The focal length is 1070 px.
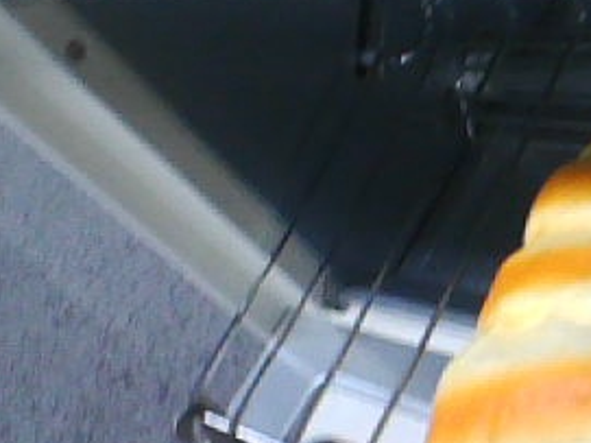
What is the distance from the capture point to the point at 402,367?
29.5cm

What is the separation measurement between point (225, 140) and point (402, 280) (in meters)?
0.067

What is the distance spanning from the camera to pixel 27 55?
0.256 metres

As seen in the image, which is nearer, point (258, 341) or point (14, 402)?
point (258, 341)

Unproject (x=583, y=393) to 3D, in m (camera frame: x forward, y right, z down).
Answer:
(0.162, 0.044, 0.026)

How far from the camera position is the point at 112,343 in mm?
445

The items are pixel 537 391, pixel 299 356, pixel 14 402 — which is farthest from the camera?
pixel 14 402

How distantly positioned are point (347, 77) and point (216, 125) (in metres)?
0.043

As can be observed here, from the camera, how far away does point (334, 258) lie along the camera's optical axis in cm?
32.6

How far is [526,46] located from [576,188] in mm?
144

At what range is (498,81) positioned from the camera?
0.332 metres

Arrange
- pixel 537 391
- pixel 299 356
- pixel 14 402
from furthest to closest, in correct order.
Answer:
1. pixel 14 402
2. pixel 299 356
3. pixel 537 391

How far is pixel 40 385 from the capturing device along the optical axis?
17.92 inches

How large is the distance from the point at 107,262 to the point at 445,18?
22.0cm

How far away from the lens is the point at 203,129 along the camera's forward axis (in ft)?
0.952

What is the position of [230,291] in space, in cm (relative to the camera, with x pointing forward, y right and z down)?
(31.7, -1.9, 2.1)

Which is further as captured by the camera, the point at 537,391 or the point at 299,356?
the point at 299,356

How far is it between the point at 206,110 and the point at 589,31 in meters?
0.118

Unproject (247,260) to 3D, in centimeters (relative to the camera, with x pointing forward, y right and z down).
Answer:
(31.3, -1.4, 1.1)

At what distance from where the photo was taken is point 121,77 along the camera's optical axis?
0.892 ft

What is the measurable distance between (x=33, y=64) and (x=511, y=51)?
0.478ft

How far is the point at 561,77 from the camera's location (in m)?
0.325

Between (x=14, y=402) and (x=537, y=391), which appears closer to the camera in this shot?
(x=537, y=391)
